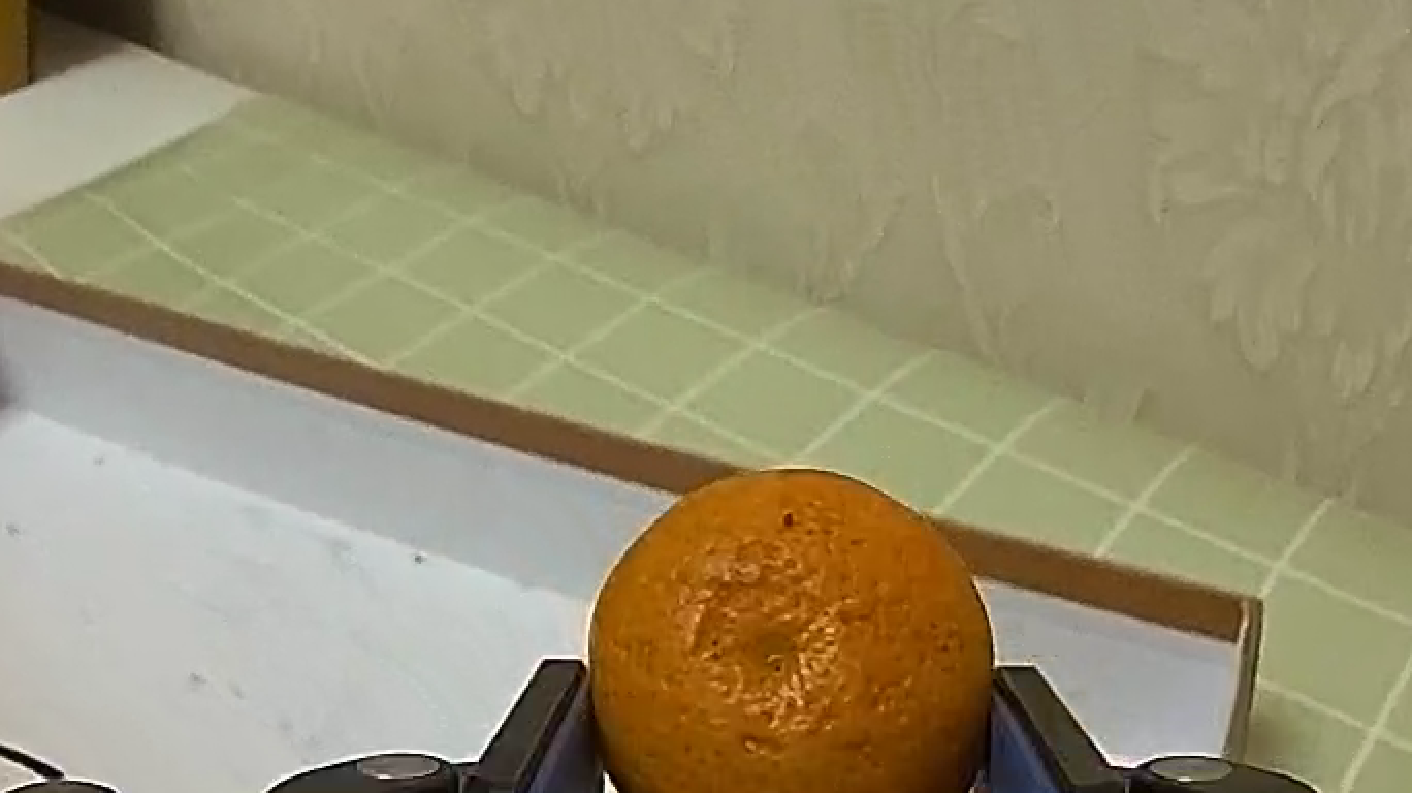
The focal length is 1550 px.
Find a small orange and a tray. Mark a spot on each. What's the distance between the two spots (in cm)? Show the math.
Small orange: pixel (787, 641), depth ≈ 12.7 cm
Tray: pixel (145, 548), depth ≈ 33.7 cm
Gap across the image ≈ 15.4 cm
Depth gap = 33.7 - 12.7 = 21.0 cm
Straight-line distance = √(gap across the image² + depth gap²) = √(15.4² + 21.0²) = 26.0 cm
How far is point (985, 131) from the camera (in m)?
0.42
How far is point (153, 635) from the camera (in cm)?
31.1
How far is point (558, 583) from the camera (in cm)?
32.9
